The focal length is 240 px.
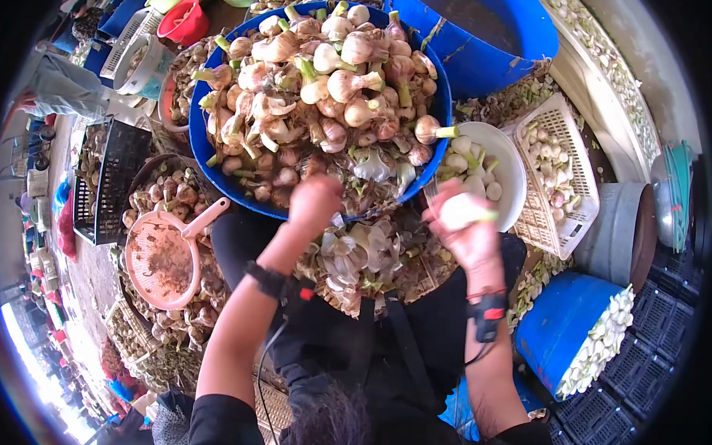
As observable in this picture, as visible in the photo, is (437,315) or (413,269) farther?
(413,269)

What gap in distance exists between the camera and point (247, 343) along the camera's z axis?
0.799 ft

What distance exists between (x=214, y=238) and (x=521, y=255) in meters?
0.653

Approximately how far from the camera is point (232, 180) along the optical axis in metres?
0.494

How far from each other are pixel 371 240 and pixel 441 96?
36.2 cm

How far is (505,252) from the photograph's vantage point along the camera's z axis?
1.406 ft

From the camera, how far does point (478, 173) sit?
0.621 metres

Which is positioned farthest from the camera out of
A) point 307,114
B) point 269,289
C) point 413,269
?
point 413,269

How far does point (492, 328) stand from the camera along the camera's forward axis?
0.258m

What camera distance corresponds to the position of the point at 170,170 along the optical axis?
19.94 inches

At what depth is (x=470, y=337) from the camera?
301mm

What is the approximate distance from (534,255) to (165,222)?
145.3 centimetres

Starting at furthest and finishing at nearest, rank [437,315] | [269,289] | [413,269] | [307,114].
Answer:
[413,269] > [437,315] > [307,114] > [269,289]

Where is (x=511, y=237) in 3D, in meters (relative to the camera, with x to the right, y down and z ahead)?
(0.366, 0.038, 0.464)

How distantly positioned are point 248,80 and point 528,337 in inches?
56.64

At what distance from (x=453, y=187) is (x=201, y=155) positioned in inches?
20.72

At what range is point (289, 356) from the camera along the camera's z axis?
14.44 inches

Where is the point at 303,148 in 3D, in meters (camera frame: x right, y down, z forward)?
(-0.116, -0.165, 0.499)

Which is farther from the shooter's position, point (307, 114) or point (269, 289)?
point (307, 114)

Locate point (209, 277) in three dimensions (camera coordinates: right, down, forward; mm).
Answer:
(-370, 143, 504)

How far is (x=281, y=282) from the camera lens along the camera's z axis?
310mm

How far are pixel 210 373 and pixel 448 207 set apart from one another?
380mm
